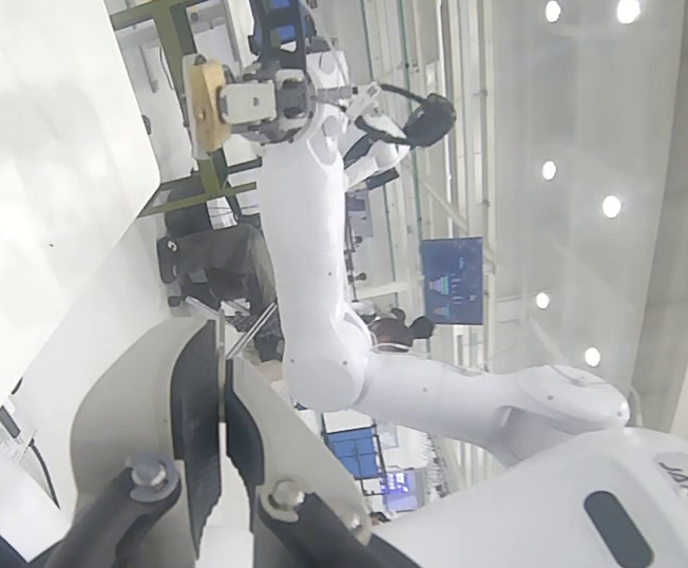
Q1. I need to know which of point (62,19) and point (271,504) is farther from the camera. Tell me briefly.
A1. Checking point (62,19) against point (271,504), the farther from the camera turns out to be point (62,19).

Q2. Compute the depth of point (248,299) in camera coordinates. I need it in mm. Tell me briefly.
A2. In camera coordinates, point (248,299) has a depth of 2538 millimeters.

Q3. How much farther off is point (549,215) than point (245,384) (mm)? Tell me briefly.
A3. From the viewpoint, point (549,215) is farther than point (245,384) by approximately 5274 millimeters.

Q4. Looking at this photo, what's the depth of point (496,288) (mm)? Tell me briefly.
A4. From the lens, point (496,288) is about 5928 millimeters away.

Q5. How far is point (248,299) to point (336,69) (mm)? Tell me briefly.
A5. The vector from point (248,299) to point (336,69) has a length of 2116 millimeters.

